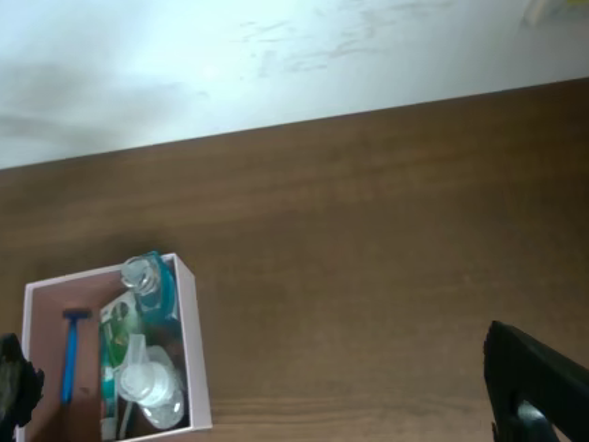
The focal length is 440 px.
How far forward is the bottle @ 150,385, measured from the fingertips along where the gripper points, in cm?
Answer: The bottle @ 150,385 is 21.8 centimetres ahead.
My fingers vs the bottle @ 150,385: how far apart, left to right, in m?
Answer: From here, 0.078 metres left.
